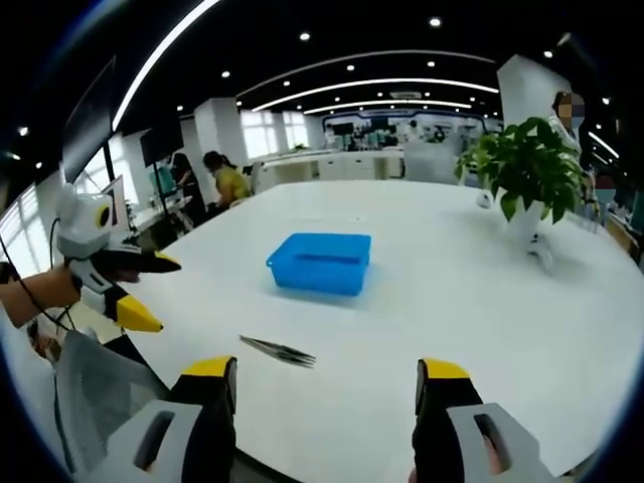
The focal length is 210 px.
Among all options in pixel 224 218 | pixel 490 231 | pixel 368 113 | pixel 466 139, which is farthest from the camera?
pixel 368 113

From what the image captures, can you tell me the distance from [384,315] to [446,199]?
63.9 cm

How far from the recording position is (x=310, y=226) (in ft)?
2.002

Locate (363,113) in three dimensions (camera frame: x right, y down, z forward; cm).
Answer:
(105.0, -387.5, 472.3)

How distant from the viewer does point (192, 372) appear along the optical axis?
102 millimetres

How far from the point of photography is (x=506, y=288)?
0.921 feet

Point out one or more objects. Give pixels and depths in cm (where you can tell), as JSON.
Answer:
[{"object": "tweezers", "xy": [279, 351], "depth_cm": 26.1}, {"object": "grey mesh chair", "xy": [101, 393]}, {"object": "container", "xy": [322, 261], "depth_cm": 43.6}]

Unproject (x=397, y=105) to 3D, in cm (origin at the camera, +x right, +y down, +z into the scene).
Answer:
(189.2, -392.7, 423.8)

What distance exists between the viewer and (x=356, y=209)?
2.257 feet

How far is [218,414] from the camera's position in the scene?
79mm

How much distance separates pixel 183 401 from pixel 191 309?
1.093 feet

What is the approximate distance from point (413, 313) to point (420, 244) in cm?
21.9

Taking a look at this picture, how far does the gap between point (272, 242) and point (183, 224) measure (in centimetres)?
203.9

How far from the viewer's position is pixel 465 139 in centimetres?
242.1

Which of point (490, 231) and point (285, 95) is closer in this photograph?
point (490, 231)

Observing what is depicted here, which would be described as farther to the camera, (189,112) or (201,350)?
(189,112)

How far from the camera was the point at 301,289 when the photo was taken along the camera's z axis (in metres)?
0.371

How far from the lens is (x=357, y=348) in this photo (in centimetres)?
25.2
